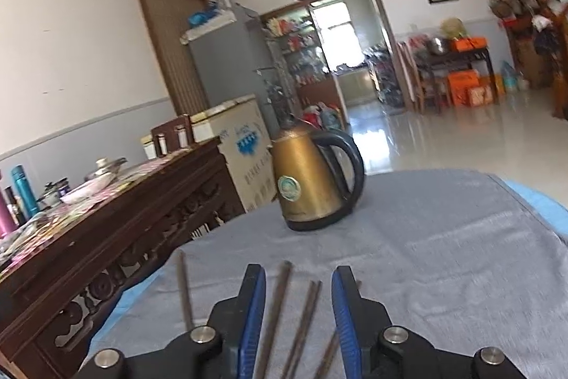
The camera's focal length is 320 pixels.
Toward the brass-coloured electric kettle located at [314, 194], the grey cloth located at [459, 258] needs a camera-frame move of 0.203 m to the left, 0.091 m up and 0.222 m forward.
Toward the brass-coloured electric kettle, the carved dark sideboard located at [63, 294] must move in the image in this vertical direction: up.
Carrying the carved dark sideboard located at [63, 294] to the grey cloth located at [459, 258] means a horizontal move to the right in the frame.
